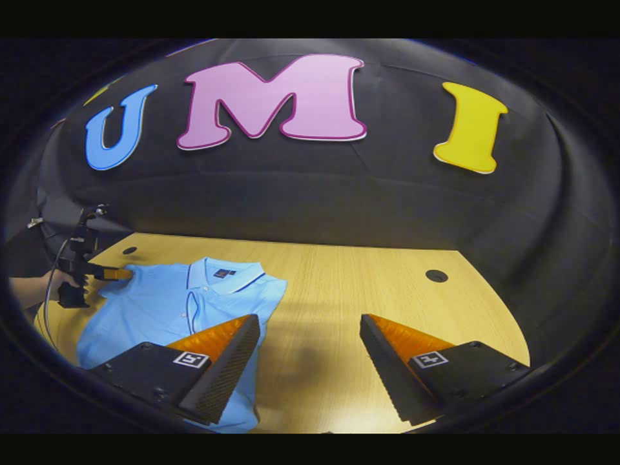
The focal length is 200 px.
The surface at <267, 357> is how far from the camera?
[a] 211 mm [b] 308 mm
a
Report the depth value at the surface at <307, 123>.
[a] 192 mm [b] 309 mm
b
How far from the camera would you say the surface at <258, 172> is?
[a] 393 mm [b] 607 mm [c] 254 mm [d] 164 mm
a
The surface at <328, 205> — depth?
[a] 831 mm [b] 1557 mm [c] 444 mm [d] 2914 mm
c
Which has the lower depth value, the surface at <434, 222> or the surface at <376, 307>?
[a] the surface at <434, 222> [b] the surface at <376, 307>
b
